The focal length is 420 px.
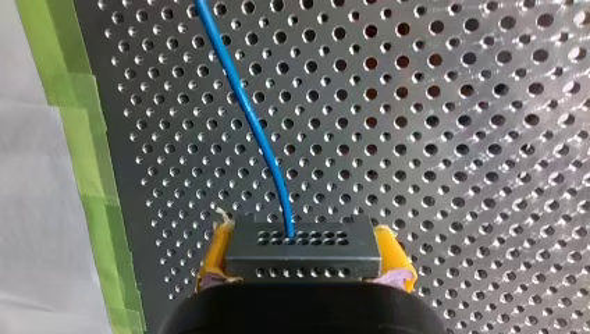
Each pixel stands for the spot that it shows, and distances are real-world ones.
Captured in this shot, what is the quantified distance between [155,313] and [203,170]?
0.18 metres

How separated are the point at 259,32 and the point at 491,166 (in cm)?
18.2

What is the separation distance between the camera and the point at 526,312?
32.5 centimetres

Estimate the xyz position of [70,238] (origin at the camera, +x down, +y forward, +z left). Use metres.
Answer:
(0.059, 0.411, 0.221)

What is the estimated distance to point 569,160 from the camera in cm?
27.3

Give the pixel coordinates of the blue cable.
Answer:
(246, 110)

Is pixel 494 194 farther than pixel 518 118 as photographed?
Yes

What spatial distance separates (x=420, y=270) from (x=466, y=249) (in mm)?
39

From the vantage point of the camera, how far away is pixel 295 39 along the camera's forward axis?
28.2 centimetres

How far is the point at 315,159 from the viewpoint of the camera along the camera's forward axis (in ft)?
1.03

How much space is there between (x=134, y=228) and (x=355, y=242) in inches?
12.18

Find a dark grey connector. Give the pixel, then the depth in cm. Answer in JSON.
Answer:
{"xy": [304, 248], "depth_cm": 12.0}

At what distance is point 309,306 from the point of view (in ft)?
0.28

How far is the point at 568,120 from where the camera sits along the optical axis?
267mm

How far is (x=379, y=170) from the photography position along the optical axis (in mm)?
306

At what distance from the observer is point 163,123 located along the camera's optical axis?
334 millimetres

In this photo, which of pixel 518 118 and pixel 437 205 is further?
pixel 437 205

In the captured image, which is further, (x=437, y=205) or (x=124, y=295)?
(x=124, y=295)

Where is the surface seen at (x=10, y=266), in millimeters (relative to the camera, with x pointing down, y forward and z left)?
(97, 464, 317)
